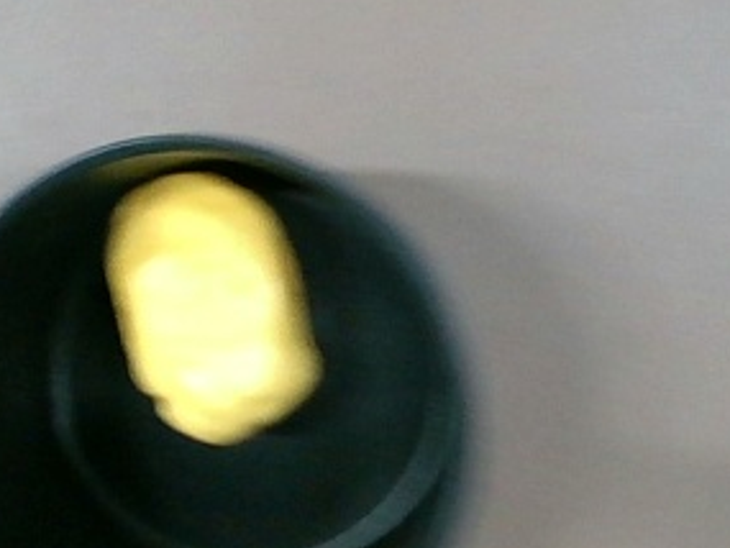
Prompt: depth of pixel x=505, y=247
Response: Maybe 0.360 m.

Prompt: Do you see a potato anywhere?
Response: yes

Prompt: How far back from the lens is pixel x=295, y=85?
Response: Estimated at 0.364 m.

